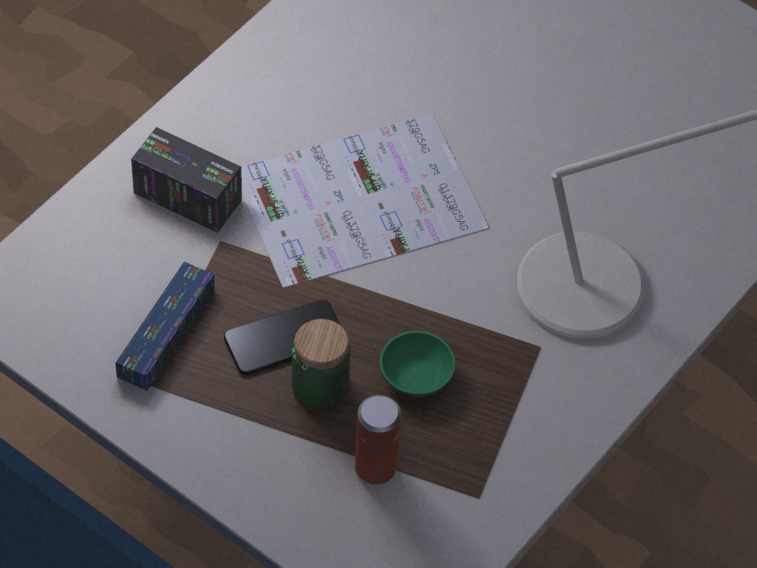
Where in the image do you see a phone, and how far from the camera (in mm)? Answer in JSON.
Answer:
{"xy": [272, 336], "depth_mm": 3216}

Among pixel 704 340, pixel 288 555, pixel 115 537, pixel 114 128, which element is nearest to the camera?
pixel 115 537

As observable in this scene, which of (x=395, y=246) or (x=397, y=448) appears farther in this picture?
(x=395, y=246)

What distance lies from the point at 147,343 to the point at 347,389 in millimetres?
264

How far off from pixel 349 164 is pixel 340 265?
17.2cm

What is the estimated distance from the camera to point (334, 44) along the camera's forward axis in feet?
11.55

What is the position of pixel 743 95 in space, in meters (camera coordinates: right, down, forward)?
(0.517, -0.268, 3.494)

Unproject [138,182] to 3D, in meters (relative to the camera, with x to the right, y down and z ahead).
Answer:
(-0.323, -0.137, 3.326)

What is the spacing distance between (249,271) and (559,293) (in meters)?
0.41

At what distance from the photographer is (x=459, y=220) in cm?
334.6

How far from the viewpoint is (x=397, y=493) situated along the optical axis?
309.8cm

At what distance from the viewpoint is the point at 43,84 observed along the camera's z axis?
4238 mm

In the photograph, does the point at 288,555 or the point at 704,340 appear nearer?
the point at 288,555

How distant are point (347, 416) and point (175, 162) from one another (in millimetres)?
425

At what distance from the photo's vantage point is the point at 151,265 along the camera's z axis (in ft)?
10.78

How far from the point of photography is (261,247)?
331.0 cm

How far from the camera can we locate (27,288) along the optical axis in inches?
128.25

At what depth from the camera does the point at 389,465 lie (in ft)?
10.07
